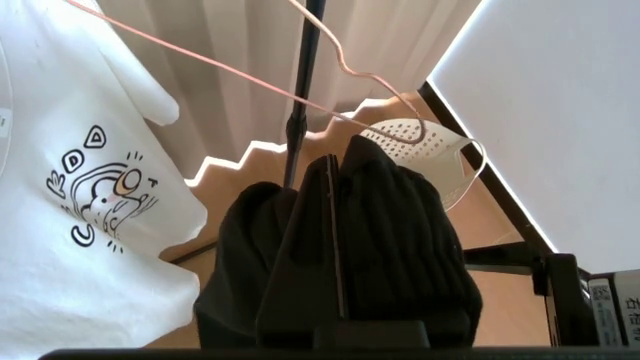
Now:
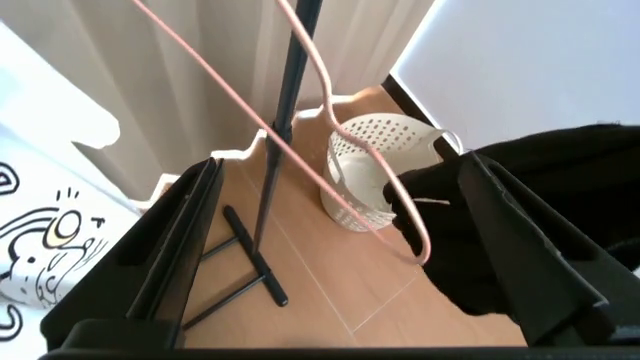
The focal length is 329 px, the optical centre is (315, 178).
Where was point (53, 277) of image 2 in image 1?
[115, 218]
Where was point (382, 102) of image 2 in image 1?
[417, 109]
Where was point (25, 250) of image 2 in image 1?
[101, 192]
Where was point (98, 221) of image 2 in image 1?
[153, 182]
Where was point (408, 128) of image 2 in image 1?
[436, 135]
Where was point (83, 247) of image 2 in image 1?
[139, 200]
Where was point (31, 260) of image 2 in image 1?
[104, 200]
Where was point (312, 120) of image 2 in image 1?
[347, 121]
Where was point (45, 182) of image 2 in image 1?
[122, 144]
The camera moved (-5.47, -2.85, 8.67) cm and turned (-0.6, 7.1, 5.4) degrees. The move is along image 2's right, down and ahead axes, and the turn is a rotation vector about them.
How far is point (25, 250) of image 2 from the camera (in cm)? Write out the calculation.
Same point in image 1: (101, 192)
Lens distortion: small
Without the rotation = (101, 192) rotated by (0.6, -7.1, -5.4) degrees = (40, 214)
Parallax in y = 214 - 250 = -36 px
Pixels from centre = 214 - 178 = 36 px
Depth = (focal length * move down - pixels from centre * move ahead) / parallax = (329 * (-2.85) - 36 * 8.67) / (-36) = (-937.65 - 312.12) / (-36) = -1249.77 / (-36) = 34.7 cm
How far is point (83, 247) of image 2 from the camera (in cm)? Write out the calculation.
Same point in image 1: (139, 200)
Lens distortion: small
Without the rotation = (139, 200) rotated by (0.6, -7.1, -5.4) degrees = (86, 218)
Parallax in y = 218 - 247 = -29 px
Pixels from centre = 218 - 178 = 40 px
Depth = (focal length * move down - pixels from centre * move ahead) / parallax = (329 * (-2.85) - 40 * 8.67) / (-29) = (-937.65 - 346.8) / (-29) = -1284.45 / (-29) = 44.3 cm
